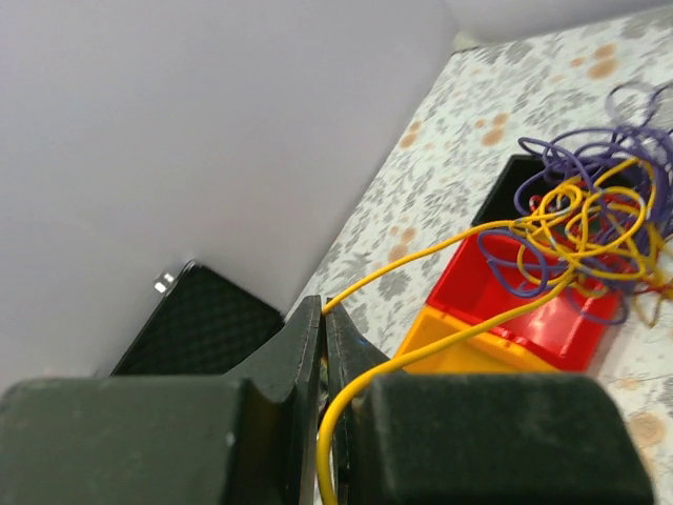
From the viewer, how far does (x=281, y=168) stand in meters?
0.762

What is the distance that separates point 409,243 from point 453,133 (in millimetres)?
249

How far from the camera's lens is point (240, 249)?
0.748 metres

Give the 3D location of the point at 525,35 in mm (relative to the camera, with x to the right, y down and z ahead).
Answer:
(410, -460, 848)

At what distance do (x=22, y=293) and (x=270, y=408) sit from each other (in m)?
0.682

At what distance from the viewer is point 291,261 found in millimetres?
817

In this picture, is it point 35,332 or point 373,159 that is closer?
point 35,332

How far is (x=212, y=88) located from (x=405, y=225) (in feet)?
1.307

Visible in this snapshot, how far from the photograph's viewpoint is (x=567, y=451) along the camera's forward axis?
30mm

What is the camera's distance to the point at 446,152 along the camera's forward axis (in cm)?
77.4

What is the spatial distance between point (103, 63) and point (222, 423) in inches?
26.85

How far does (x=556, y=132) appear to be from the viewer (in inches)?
24.78

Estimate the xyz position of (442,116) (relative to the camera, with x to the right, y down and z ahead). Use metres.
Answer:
(0.234, -0.287, 0.843)

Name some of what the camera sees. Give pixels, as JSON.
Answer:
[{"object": "yellow cable", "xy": [419, 256]}, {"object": "knot", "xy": [589, 221]}]

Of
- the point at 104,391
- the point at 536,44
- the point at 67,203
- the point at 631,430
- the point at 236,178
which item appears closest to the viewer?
the point at 104,391

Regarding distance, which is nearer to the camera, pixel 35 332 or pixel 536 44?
pixel 35 332

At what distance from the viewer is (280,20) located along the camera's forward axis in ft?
2.309

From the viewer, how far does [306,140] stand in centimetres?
78.0
